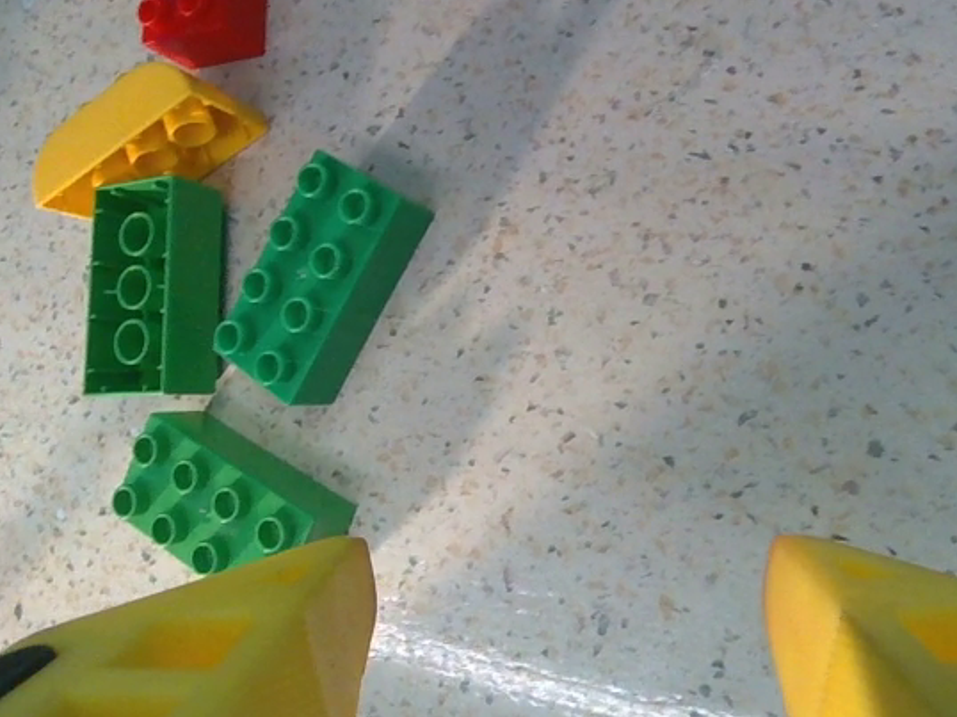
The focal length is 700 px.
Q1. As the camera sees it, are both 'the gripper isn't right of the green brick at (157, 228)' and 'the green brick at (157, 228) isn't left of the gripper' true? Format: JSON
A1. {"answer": "no"}

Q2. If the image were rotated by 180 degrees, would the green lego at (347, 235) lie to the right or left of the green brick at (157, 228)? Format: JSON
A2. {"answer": "left"}

